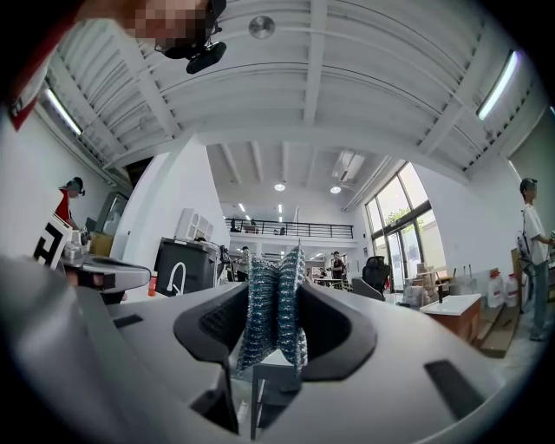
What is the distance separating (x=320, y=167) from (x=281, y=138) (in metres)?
5.152

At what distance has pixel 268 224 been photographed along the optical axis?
707.2 centimetres

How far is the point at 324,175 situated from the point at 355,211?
8.206 ft

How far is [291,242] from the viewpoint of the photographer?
6.347m

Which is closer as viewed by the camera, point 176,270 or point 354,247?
point 176,270

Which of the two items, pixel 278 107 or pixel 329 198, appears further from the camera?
pixel 329 198

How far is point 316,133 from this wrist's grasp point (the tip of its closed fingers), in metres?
1.664

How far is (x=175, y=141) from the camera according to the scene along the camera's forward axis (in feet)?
4.292

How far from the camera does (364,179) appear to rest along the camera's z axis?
4849 mm

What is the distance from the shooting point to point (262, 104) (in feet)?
4.065

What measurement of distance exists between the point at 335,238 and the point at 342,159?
3.730m

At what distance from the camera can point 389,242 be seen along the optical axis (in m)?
4.289

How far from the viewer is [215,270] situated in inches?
55.00

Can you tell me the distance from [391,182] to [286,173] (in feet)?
15.863

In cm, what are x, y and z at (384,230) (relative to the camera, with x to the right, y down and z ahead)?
(441.5, 37.7, 455.2)

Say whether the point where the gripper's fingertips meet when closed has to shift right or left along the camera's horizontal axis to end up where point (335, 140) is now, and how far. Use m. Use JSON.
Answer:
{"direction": "right", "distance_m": 0.696}

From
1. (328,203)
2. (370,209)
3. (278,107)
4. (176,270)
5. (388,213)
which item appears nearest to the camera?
(176,270)

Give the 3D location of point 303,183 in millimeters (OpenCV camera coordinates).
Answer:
(1409, -2112, 7108)

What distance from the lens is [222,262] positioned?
2.213m

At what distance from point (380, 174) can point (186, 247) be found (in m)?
6.130

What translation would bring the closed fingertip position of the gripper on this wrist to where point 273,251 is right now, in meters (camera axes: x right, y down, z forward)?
(-0.232, 1.678, 7.142)

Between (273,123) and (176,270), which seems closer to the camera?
(176,270)

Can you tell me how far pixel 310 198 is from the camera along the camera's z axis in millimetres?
7112

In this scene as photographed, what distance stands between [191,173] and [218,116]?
4.996ft

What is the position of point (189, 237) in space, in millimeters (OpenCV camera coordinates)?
(-1752, 318, 2310)

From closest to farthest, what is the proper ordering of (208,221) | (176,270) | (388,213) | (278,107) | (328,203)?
1. (176,270)
2. (278,107)
3. (208,221)
4. (388,213)
5. (328,203)

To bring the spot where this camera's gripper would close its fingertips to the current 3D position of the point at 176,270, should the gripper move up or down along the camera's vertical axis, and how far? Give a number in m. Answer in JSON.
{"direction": "down", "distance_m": 0.403}
